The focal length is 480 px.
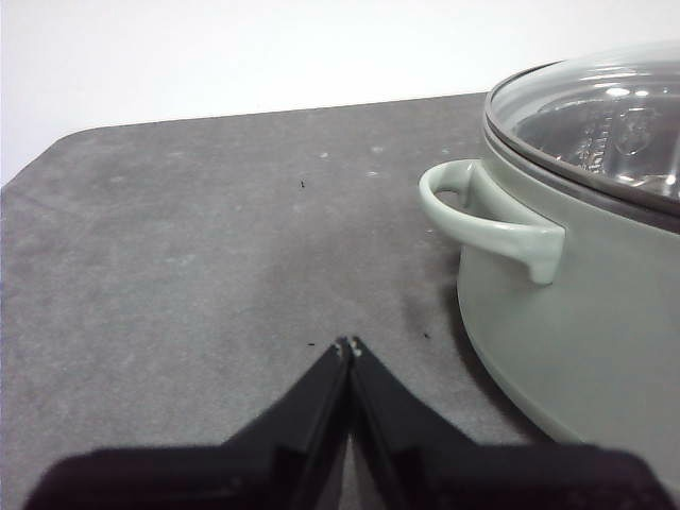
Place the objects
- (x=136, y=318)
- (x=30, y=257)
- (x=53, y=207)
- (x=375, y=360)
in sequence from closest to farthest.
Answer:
(x=375, y=360) → (x=136, y=318) → (x=30, y=257) → (x=53, y=207)

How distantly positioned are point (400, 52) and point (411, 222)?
1.390 feet

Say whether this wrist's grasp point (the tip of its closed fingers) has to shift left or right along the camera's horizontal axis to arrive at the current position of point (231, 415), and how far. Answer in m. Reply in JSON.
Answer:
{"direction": "left", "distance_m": 0.064}

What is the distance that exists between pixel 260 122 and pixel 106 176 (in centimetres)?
23.7

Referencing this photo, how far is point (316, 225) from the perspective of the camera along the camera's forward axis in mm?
442

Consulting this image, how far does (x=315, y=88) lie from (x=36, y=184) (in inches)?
16.13

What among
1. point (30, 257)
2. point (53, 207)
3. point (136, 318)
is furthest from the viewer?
point (53, 207)

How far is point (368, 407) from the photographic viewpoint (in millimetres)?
92

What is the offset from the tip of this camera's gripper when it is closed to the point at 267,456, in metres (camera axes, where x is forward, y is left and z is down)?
(-0.077, 0.009, -0.004)

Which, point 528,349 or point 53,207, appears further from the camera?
point 53,207

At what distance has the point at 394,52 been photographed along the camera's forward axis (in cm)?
74.7

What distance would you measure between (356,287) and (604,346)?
0.203 metres

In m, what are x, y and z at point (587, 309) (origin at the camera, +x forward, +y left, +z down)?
(0.176, -0.087, 0.020)

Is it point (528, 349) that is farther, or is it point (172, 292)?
point (172, 292)

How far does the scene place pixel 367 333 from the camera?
31.7 cm

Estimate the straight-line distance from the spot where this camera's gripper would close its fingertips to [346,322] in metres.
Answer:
0.195

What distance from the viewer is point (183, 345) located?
31.6cm

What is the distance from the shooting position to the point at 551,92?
28.8cm

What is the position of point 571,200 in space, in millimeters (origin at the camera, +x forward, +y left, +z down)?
(170, -78, -19)

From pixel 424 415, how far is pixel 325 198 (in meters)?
0.412

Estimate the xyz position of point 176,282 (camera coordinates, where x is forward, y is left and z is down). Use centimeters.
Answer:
(37.8, 13.4, 2.1)

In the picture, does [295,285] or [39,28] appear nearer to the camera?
[295,285]

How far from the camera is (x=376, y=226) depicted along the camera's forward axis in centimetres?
43.3

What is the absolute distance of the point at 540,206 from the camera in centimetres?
18.2

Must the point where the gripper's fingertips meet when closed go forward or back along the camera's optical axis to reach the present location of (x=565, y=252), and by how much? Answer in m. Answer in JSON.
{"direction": "forward", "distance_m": 0.043}

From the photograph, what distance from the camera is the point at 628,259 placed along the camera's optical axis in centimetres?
15.9

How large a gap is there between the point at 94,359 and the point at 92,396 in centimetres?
3.3
